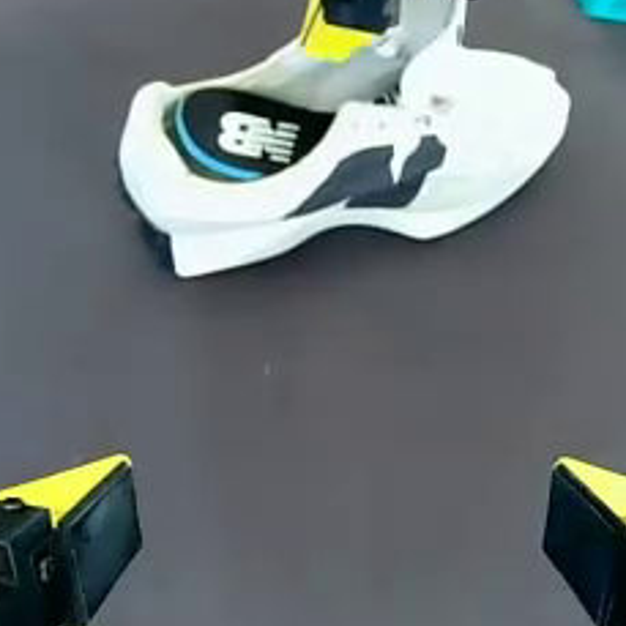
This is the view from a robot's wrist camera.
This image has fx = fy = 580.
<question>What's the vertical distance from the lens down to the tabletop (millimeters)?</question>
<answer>approximately 339 millimetres</answer>
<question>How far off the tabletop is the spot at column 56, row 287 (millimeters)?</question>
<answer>approximately 0 millimetres</answer>
